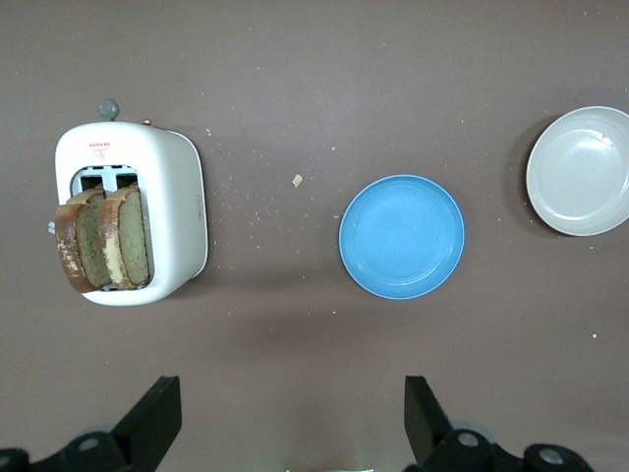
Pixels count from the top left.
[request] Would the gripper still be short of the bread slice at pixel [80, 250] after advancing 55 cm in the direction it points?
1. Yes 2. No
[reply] 2.
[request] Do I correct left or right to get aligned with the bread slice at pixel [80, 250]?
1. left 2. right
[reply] 1.
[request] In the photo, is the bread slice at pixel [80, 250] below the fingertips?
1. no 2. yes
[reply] 1.
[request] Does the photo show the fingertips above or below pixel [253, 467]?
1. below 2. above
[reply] 2.
